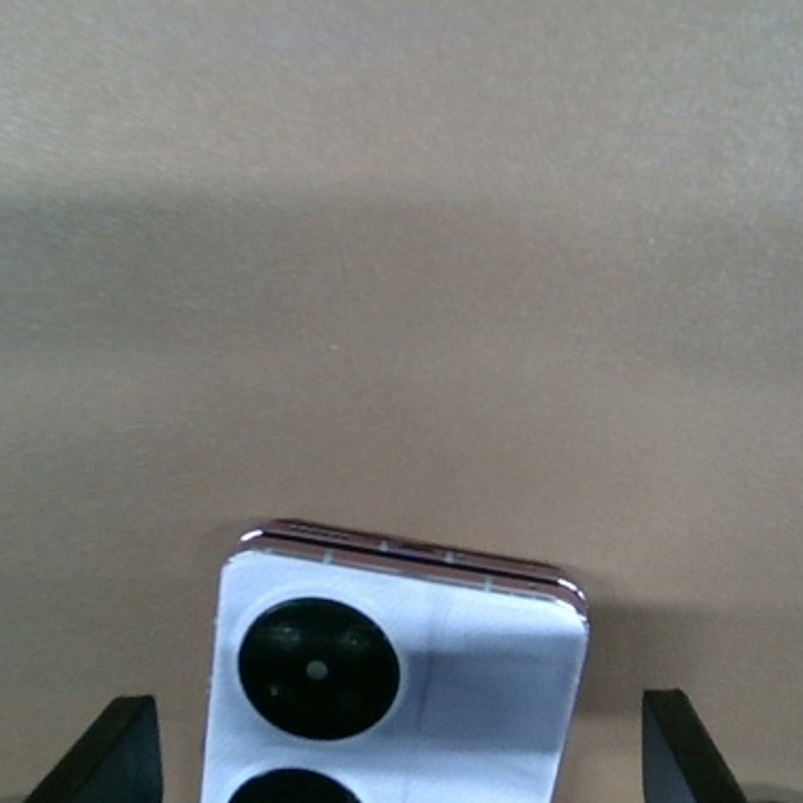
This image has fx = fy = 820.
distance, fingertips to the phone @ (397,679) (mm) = 14
